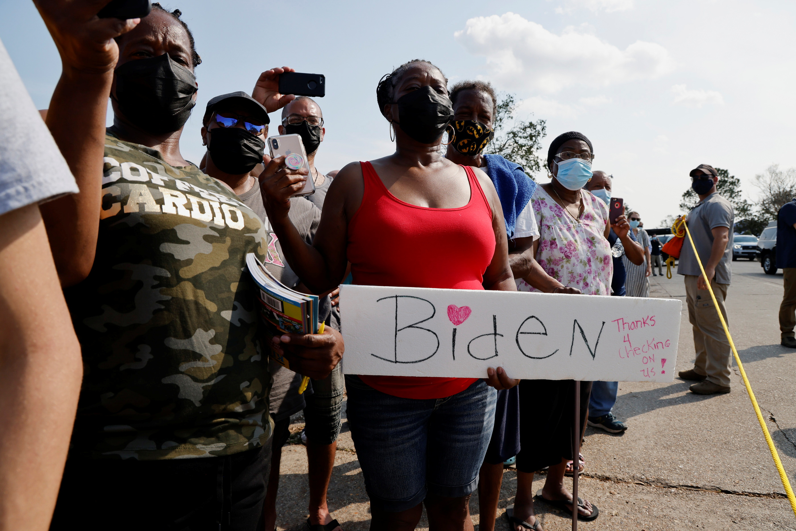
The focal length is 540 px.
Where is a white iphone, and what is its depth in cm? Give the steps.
Location: (292, 157)
Edges: (279, 134), (312, 193)
Apparent span = sqrt((312 - 279)^2 + (193 - 134)^2) = 68 px
True span: about 15.4 cm
Depth = focal length * true span / apparent span = 540 * 15.4 / 68 = 122.3 cm
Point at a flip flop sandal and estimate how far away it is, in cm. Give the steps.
Location: (569, 506)
Edges: (536, 496), (598, 515)
Apparent span = sqrt((598 - 536)^2 + (515 - 496)^2) = 65 px
True span: about 23.4 cm
Depth = focal length * true span / apparent span = 540 * 23.4 / 65 = 194.4 cm
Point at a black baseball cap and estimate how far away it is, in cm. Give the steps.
Location: (237, 102)
Edges: (207, 103), (264, 107)
Apparent span = sqrt((264 - 207)^2 + (107 - 103)^2) = 57 px
True span: about 15.0 cm
Depth = focal length * true span / apparent span = 540 * 15.0 / 57 = 142.1 cm
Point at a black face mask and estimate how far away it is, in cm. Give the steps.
Location: (155, 93)
Edges: (114, 73), (190, 110)
Apparent span = sqrt((190 - 114)^2 + (110 - 73)^2) = 85 px
True span: about 16.7 cm
Depth = focal length * true span / apparent span = 540 * 16.7 / 85 = 106.1 cm
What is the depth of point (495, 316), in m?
1.228
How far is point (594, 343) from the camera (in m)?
1.281
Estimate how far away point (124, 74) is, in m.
1.061
